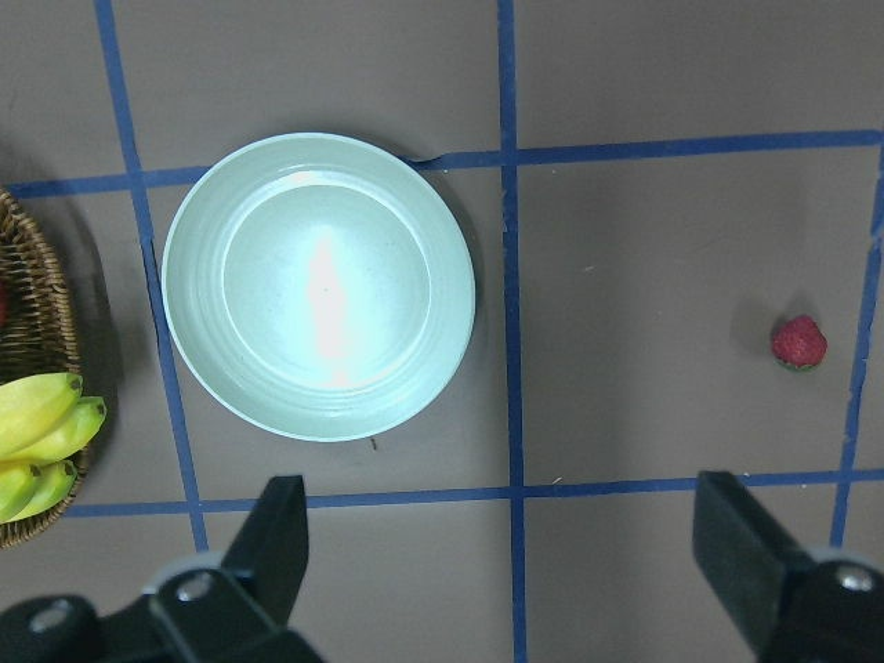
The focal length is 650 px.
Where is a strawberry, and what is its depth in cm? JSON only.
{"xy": [799, 344], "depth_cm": 41.4}
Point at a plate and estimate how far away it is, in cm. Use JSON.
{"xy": [321, 289], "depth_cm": 42.3}
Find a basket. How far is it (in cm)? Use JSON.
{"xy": [37, 334], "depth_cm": 43.0}
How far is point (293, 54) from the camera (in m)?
0.39
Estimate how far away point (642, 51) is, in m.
0.39
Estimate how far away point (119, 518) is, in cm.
47.8
